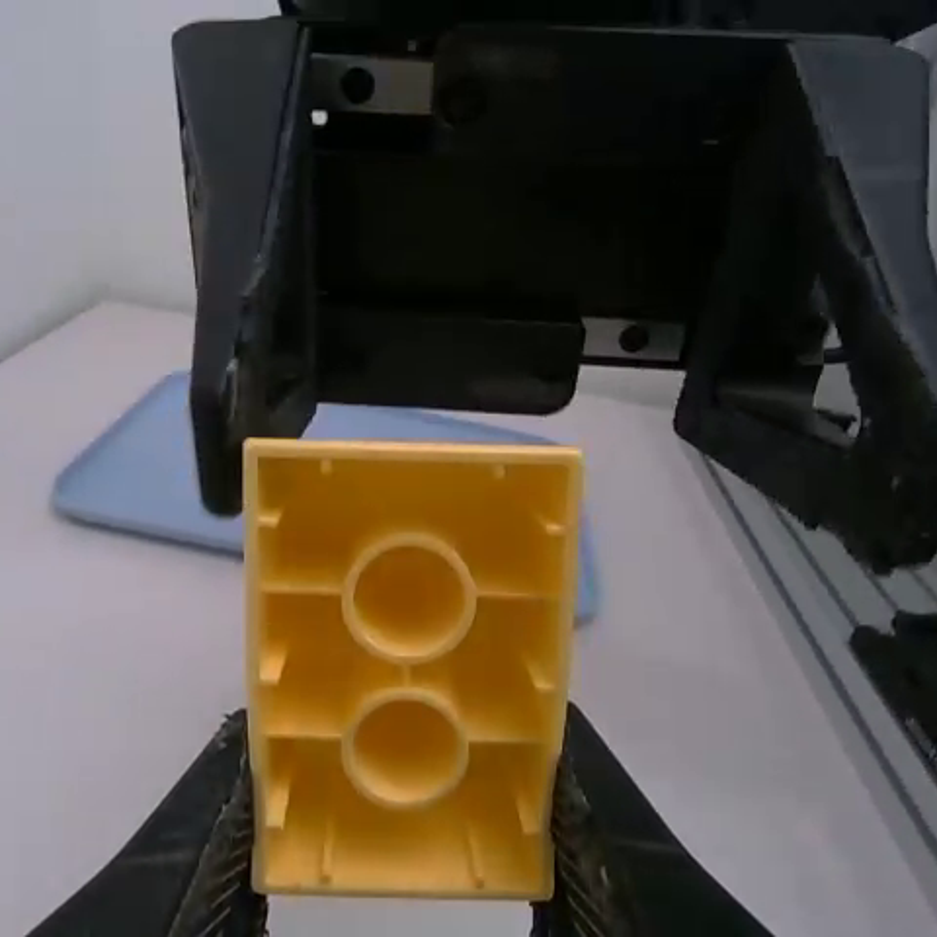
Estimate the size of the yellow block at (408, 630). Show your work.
Actual size: about 4.0 cm
Edge pixels: (401, 895), (413, 446)
Size in the image = sqrt((413 - 401)^2 + (895 - 446)^2) = 449 px
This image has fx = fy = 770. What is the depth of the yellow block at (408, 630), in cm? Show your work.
Depth = focal length * actual size / size in the image = 770 * 4.0 / 449 = 6.9 cm
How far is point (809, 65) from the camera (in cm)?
10.9
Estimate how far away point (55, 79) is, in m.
0.715
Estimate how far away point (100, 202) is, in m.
0.833
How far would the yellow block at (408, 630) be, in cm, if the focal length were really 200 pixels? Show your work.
Depth = focal length * actual size / size in the image = 200 * 4.0 / 449 = 1.8 cm
